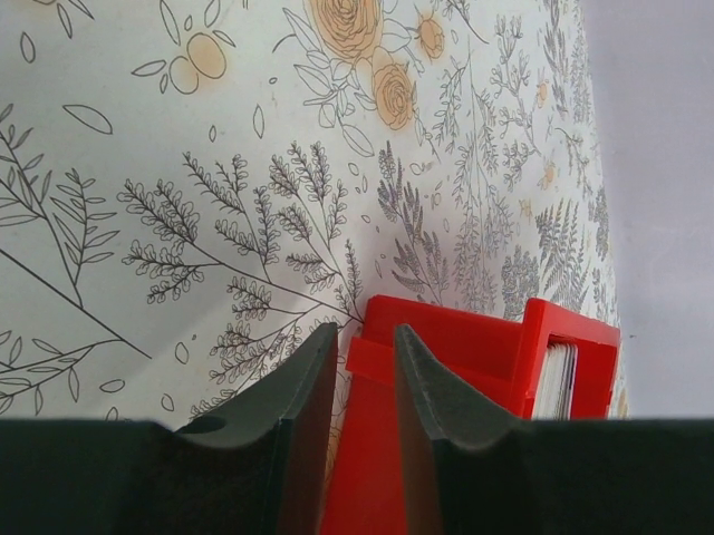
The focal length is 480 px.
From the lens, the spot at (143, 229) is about 13.3cm away.
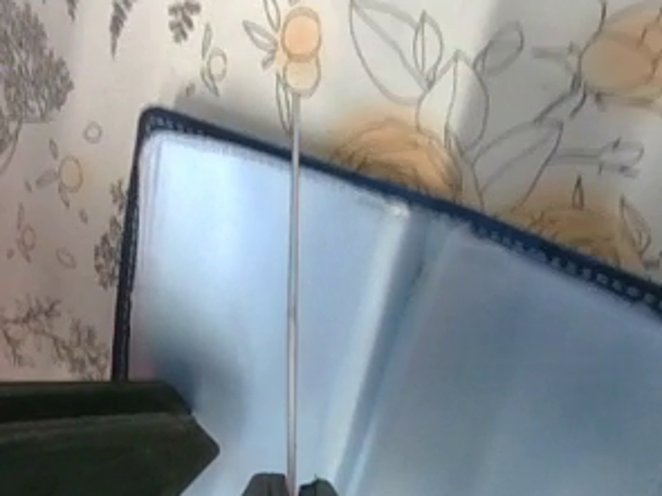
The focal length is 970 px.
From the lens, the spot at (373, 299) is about 19.7cm away.
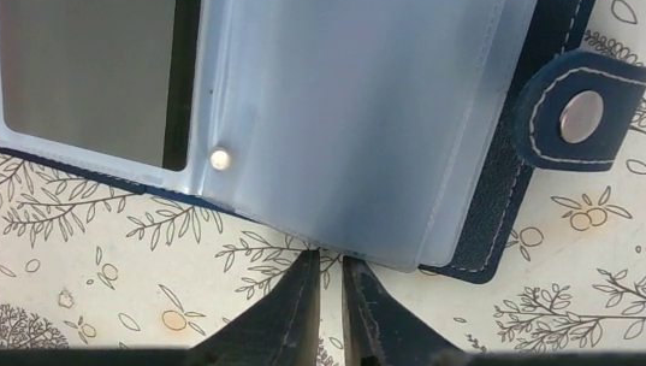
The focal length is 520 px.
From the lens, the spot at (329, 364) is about 16.6cm away.
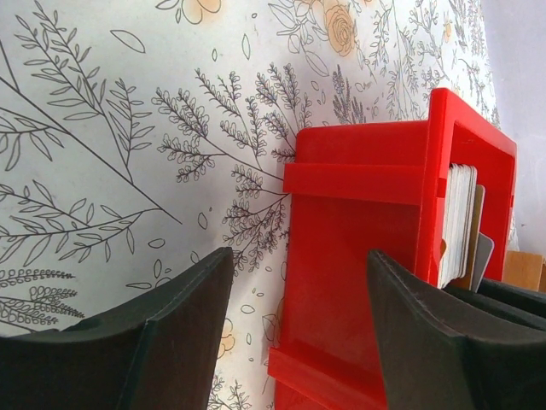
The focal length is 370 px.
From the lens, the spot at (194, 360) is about 10.1cm away.
